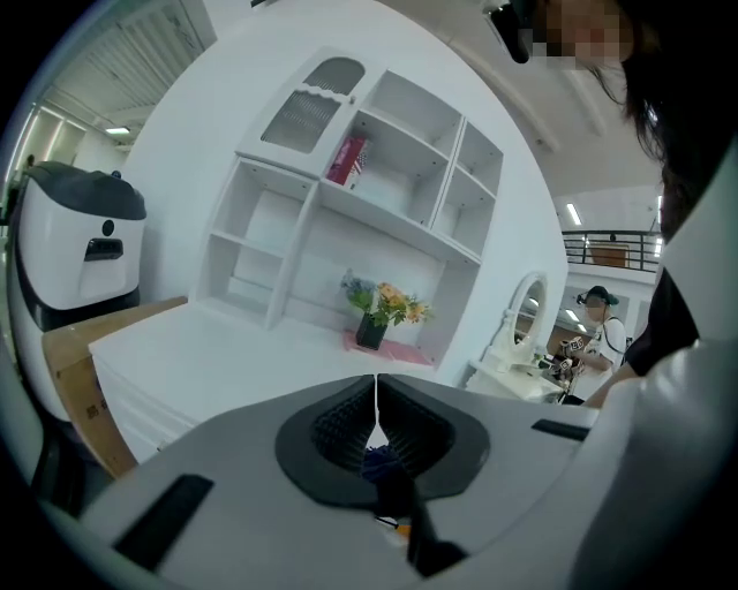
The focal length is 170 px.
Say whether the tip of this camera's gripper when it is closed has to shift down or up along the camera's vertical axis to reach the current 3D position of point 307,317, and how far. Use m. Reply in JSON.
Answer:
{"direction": "down", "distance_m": 0.058}

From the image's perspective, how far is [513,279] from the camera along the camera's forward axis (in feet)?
3.600

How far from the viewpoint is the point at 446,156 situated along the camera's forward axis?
578 millimetres

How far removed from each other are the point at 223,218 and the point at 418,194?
78.5cm

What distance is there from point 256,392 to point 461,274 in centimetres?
85.6

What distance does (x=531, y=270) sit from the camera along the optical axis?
3.816ft

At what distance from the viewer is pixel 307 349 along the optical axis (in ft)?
1.674

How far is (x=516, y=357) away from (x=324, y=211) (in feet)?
5.696

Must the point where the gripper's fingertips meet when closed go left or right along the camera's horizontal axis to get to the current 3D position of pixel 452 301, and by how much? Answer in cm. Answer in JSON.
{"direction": "right", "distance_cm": 37.0}

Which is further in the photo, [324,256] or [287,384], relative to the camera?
[324,256]

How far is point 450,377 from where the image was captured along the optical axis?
1075mm

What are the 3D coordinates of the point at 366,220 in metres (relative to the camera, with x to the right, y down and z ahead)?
(-0.025, -0.305, 0.710)

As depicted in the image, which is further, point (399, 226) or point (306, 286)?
point (306, 286)

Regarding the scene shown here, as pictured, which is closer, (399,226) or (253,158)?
(253,158)

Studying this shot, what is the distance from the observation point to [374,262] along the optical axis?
78.6cm

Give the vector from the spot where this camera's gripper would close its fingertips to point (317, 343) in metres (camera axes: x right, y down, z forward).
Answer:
(-0.196, 0.128, 0.463)

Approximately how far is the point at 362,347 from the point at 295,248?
0.438 meters

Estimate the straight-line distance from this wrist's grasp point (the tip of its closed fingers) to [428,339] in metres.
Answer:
0.800

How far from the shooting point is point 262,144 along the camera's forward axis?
0.380m

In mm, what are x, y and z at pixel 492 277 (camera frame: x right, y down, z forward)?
(803, -98, 1017)

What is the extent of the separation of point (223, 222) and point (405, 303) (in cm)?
65.7

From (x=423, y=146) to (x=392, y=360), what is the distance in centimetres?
84.4

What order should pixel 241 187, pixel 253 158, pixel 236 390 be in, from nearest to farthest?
pixel 236 390 → pixel 253 158 → pixel 241 187

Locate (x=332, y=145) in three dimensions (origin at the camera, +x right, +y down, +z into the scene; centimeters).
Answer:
(-12.1, -45.3, 43.7)

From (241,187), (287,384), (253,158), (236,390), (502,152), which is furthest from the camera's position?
(502,152)

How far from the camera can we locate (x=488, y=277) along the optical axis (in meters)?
1.002

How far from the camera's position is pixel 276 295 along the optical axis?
0.491 meters
